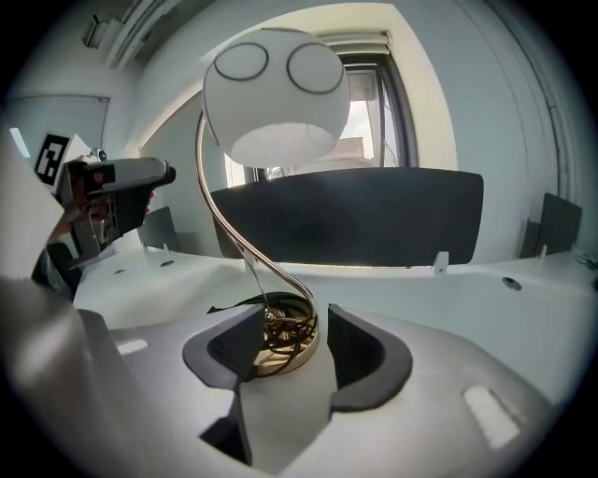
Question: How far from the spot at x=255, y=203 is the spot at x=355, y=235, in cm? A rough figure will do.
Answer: About 28 centimetres

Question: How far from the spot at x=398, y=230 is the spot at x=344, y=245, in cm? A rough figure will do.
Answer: About 14 centimetres

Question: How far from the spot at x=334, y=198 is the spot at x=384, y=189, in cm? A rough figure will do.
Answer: About 12 centimetres

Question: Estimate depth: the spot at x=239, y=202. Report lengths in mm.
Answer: About 397 millimetres

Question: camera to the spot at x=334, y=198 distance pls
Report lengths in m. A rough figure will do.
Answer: About 0.32 metres

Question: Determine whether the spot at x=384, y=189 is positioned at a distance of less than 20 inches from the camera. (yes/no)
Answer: Yes

